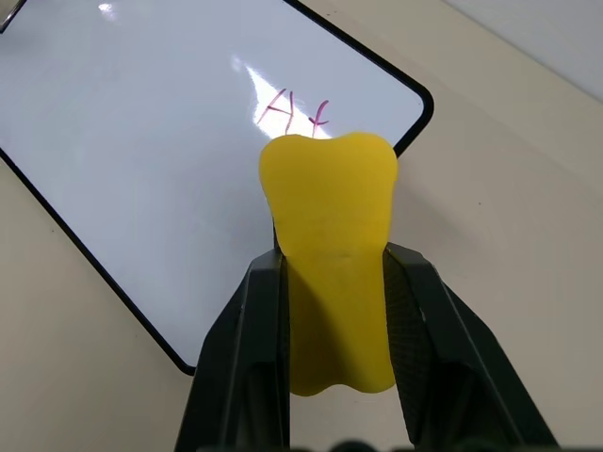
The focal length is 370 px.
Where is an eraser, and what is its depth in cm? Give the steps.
Position in the image: (330, 253)
Endpoints: (327, 138), (335, 384)
Span in the image = sqrt((335 - 327)**2 + (384 - 138)**2) = 246 px
Physical span ~ 6.4 cm
Distance = focal length * physical span / span in the image = 370 * 6.4 / 246 = 9.6 cm
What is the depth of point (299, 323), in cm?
9.4
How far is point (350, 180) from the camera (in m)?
0.10
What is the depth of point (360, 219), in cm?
9.5
